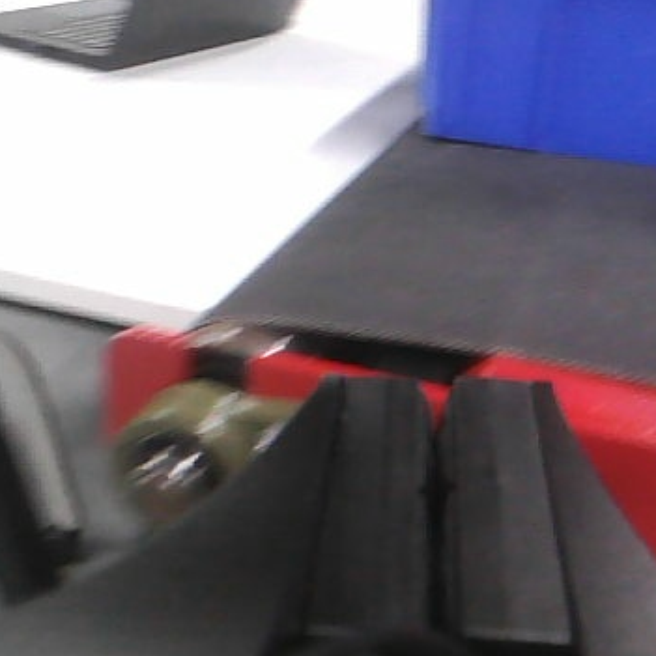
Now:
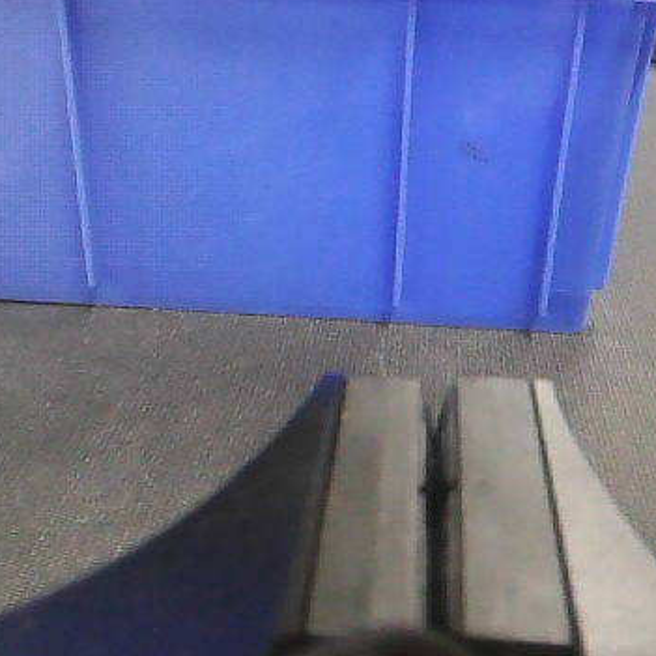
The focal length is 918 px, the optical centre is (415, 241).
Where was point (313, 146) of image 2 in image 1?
out of view
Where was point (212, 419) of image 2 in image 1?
[626, 202]
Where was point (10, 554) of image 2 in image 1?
[542, 233]
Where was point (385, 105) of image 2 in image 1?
out of view
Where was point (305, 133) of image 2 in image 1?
out of view
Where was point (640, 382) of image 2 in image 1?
out of view
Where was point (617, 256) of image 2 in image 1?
out of view
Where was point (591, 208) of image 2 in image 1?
out of view
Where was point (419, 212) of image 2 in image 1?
out of view
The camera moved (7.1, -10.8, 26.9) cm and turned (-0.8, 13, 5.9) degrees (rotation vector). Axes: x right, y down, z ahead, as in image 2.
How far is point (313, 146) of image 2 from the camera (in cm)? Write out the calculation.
Match in image 1: out of view, so can't triangulate
Depth by eye ≈ 38.4 cm
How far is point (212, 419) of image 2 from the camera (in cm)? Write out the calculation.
Match in image 1: (626, 202)
Lens distortion: small
Without the rotation = (626, 202) rotated by (0.8, -13, -5.9) degrees = (409, 180)
Shift in y = 180 − 419 = -239 px
Pixels from centre = 180 − 241 = -61 px
Depth = (focal length × move down − pixels from centre × move ahead) / shift = (918 × (-10.8) − (-61) × 26.9) / (-239) = (-9914.4 − (-1640.9)) / (-239) = -8273.5 / (-239) = 34.6 cm
